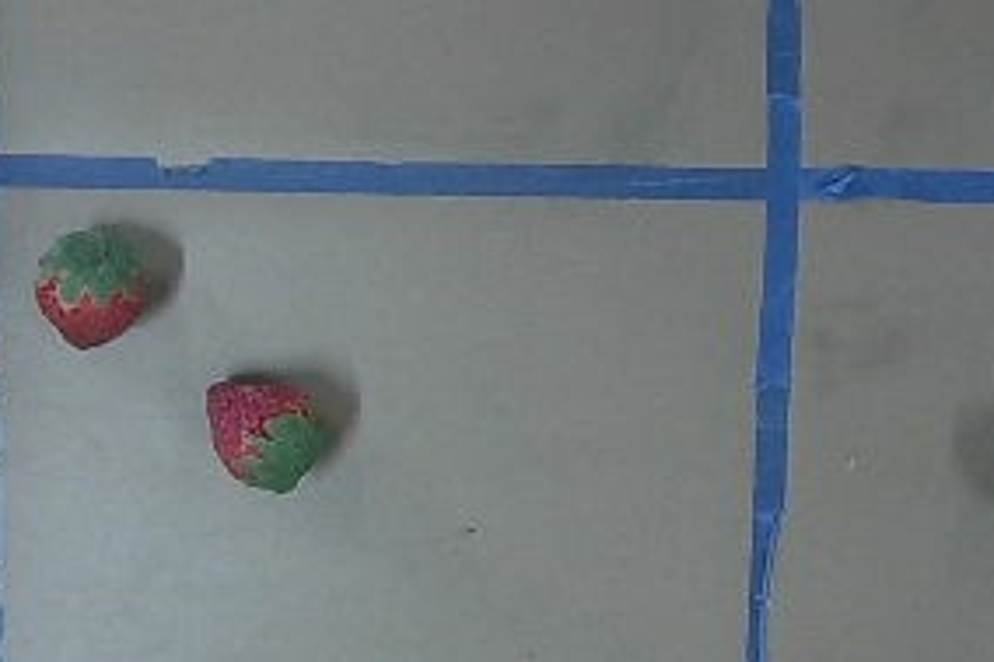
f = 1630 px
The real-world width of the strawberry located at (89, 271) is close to 3.1 centimetres.
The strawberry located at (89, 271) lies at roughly 46.7 centimetres from the camera.
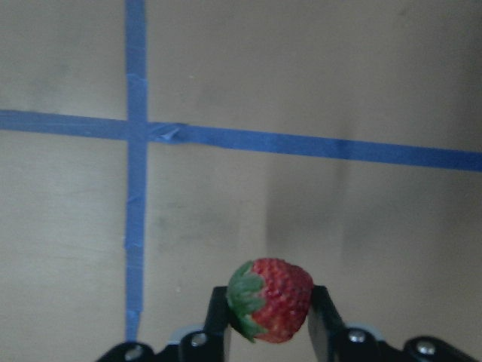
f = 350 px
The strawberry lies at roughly 13.3 centimetres from the camera.
